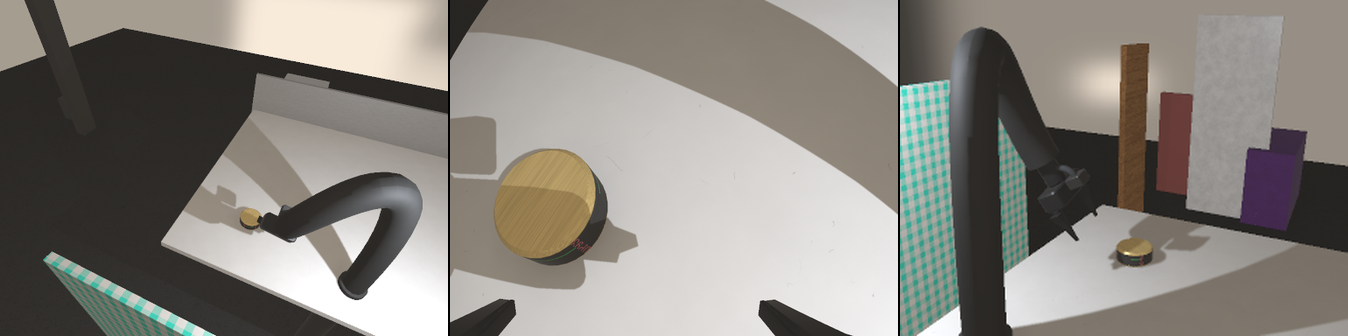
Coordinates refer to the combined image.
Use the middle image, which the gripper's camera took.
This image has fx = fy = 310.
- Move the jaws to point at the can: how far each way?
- Left: 5.8 cm; up: 2.3 cm
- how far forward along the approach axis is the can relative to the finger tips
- About 10.4 cm
